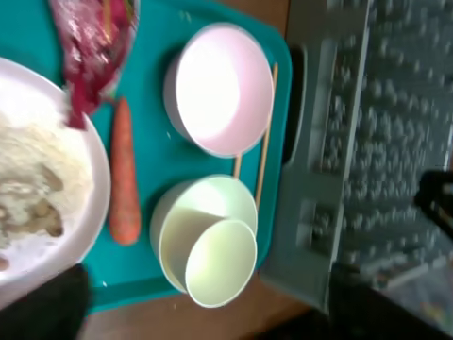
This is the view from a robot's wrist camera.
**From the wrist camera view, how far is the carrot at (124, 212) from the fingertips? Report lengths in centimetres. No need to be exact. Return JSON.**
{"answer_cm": 18}

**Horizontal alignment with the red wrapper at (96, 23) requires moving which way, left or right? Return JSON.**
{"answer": "left"}

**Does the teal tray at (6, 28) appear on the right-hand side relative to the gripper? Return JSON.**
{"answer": false}

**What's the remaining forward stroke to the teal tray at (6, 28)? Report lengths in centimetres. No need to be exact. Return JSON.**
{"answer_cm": 17}

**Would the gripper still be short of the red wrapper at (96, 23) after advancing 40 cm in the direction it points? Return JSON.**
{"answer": false}

